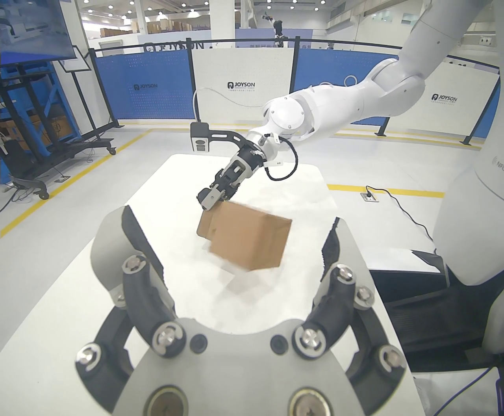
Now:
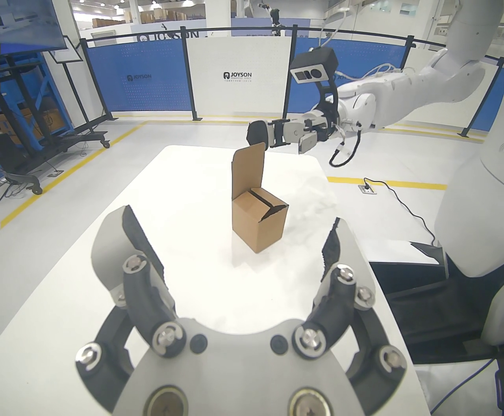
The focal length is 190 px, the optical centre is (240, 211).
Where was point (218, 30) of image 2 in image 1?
[223, 41]
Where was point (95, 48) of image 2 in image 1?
[103, 58]
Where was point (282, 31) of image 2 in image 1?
[284, 42]
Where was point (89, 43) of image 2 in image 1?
[97, 53]
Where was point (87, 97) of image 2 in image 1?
[95, 105]
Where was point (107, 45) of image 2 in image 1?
[114, 55]
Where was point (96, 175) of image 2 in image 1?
[102, 181]
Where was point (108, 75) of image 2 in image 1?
[115, 84]
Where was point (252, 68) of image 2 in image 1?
[256, 78]
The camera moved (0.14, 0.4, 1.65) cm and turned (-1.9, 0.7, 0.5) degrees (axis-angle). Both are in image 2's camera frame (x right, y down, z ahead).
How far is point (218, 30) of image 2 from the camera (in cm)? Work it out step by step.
Match in image 1: (223, 41)
Lens distortion: too large to triangulate
Estimated depth ≈ 235.0 cm
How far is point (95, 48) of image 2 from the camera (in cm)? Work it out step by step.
Match in image 1: (103, 58)
Lens distortion: too large to triangulate
Estimated depth ≈ 249.1 cm
